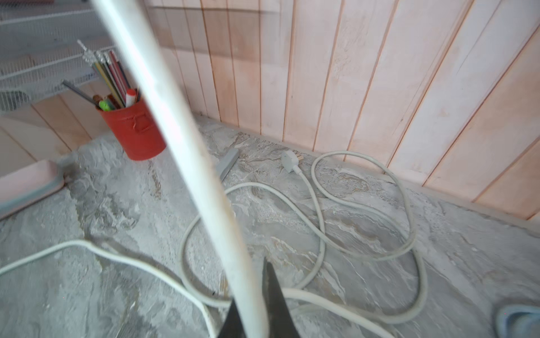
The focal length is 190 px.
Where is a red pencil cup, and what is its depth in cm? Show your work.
Pixel: (132, 124)
Edges: (123, 108), (148, 159)
Size in pixels = √((148 - 123)² + (159 - 108)²) = 57 px
True size ≈ 11.0 cm
Depth = focal length · true size / size in pixels = 190 · 11.0 / 57 = 36.7 cm
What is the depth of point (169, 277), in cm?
24.8
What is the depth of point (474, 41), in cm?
23.3
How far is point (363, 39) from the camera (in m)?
0.29
